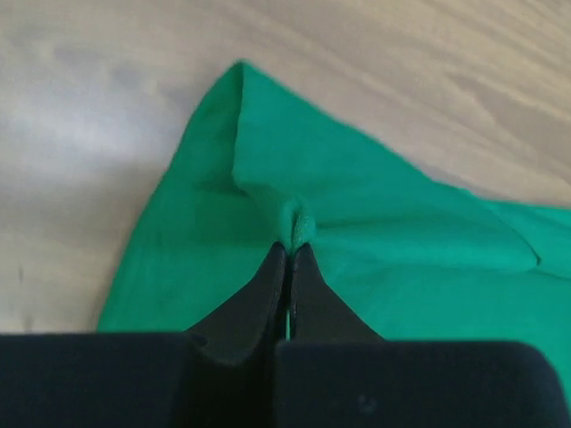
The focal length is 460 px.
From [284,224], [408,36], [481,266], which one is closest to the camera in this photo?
[284,224]

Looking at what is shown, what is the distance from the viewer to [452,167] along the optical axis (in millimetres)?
305

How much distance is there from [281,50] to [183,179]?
92mm

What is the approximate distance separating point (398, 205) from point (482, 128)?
3.77 inches

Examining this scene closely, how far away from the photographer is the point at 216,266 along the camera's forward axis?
0.783ft

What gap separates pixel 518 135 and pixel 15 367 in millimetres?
349

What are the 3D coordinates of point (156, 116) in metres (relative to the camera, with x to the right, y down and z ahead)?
(-0.067, -0.051, 0.243)

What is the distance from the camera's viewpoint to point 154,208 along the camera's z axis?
24.3 cm

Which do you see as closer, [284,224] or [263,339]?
[263,339]

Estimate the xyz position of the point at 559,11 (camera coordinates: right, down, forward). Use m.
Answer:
(0.205, -0.152, 0.327)

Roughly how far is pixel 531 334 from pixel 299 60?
26.0 centimetres

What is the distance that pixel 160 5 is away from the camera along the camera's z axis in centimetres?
23.9

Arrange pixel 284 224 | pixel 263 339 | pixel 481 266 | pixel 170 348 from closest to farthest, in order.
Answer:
pixel 170 348, pixel 263 339, pixel 284 224, pixel 481 266

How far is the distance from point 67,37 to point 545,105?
316mm

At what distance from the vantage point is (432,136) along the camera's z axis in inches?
11.72

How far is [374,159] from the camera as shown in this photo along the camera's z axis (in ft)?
0.892

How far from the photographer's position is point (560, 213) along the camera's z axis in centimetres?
33.1

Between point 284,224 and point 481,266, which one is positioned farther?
point 481,266

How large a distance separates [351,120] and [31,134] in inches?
6.74

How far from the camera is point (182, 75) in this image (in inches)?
9.65

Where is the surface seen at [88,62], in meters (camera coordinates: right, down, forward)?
(-0.098, -0.075, 0.231)

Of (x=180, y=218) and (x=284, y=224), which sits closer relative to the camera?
(x=284, y=224)

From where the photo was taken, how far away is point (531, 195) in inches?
12.95
